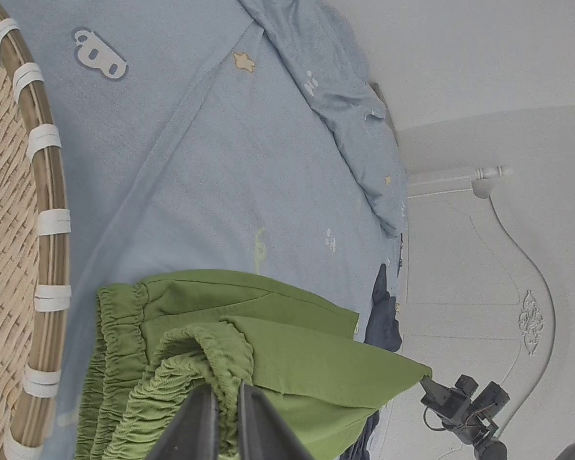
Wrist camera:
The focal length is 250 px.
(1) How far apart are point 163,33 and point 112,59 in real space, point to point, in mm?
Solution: 72 mm
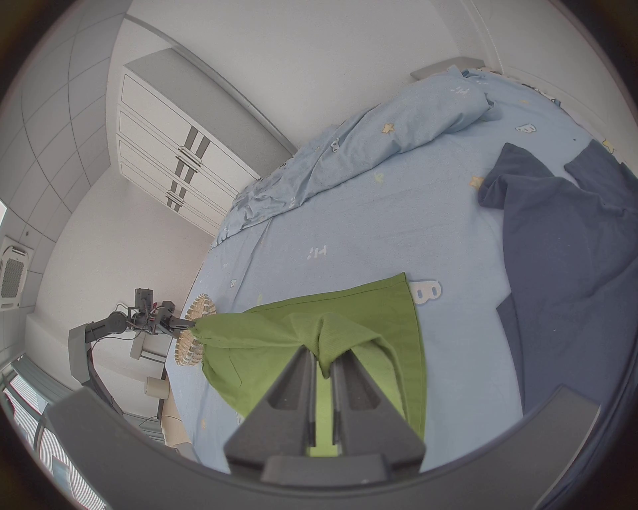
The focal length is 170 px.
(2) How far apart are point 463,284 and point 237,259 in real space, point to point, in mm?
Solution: 750 mm
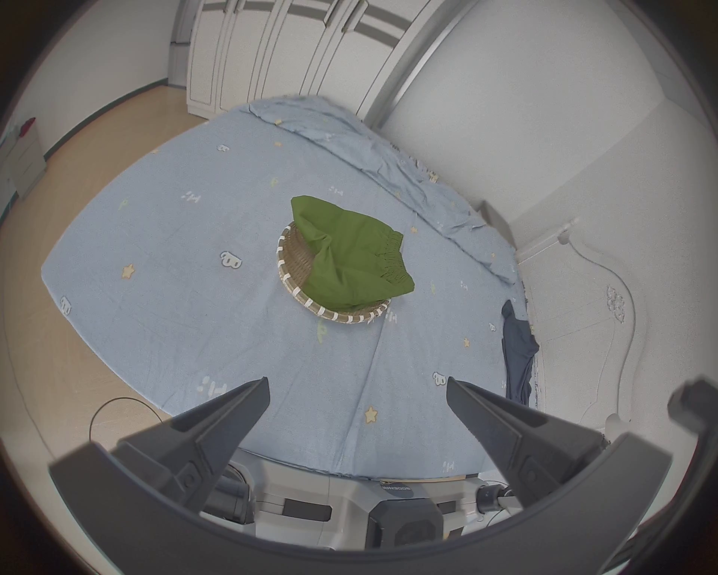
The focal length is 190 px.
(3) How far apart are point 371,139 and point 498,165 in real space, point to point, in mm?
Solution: 1292 mm
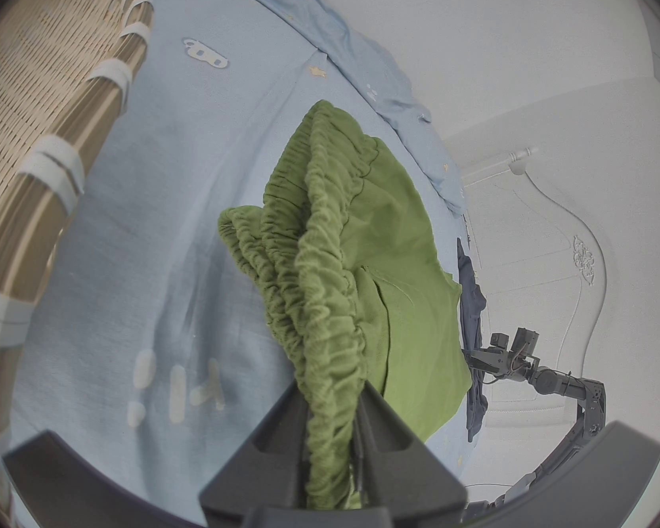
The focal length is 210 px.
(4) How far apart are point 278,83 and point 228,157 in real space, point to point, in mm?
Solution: 135 mm
